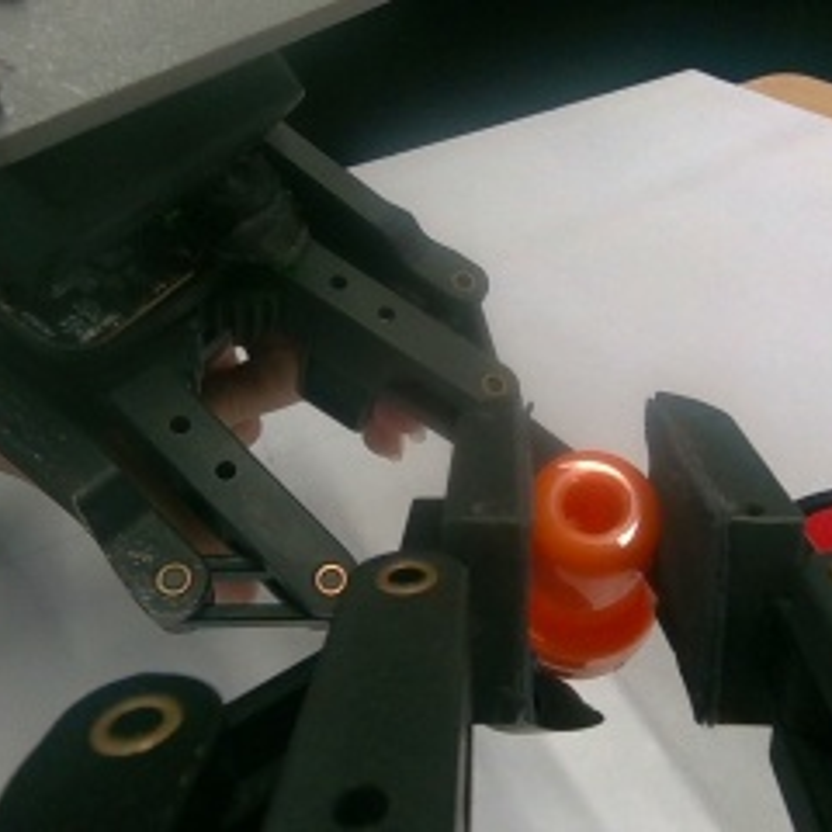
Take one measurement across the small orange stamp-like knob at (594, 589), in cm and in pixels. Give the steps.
Real span ≈ 2.9 cm
Endpoints: (592, 675), (599, 453)
Span in pixels = √((599 − 592)² + (675 − 453)²) = 222 px
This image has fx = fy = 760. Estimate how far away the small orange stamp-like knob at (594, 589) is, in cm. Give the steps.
Depth = focal length × real span ÷ span in pixels = 760 × 2.9 ÷ 222 = 9.9 cm
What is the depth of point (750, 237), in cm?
37.2
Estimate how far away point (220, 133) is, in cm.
10.0
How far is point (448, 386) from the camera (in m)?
0.135
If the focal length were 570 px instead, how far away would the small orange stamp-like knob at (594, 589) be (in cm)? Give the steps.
Depth = focal length × real span ÷ span in pixels = 570 × 2.9 ÷ 222 = 7.4 cm
